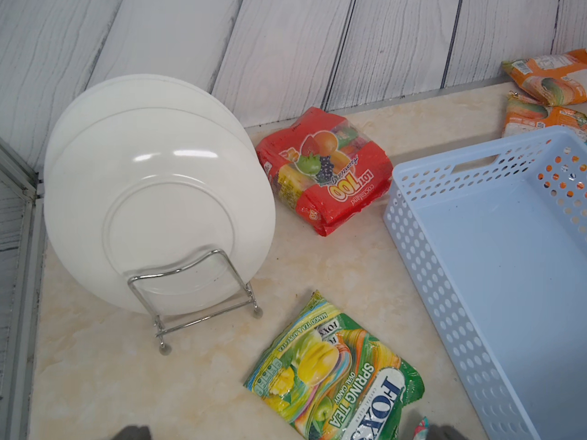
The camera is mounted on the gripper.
### To center the gripper on the red bag at 327,166, go left or right? Reply in plain English.
The red bag at 327,166? right.

### vertical offset of the red bag at 327,166 from the tool axis in the end effector's frame (inches)? Reply in plain English.
The red bag at 327,166 is 0.2 inches up.

